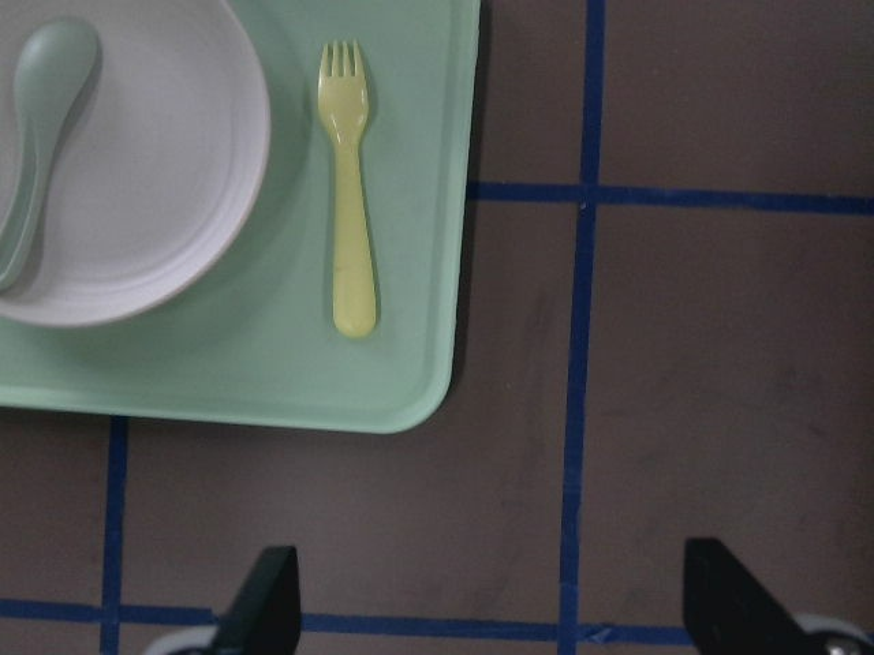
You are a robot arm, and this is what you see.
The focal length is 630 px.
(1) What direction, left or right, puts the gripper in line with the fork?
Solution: left
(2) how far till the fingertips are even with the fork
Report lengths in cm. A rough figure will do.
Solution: 18
